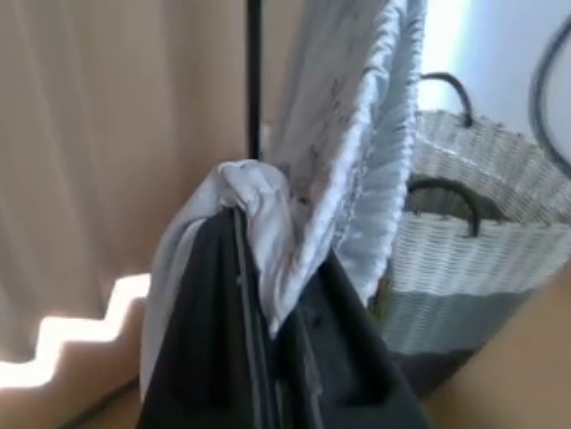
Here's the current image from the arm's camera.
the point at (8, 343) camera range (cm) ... 107.7
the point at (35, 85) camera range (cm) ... 84.4
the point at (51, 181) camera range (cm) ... 95.1
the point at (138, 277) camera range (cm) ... 125.0
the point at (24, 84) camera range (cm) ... 83.4
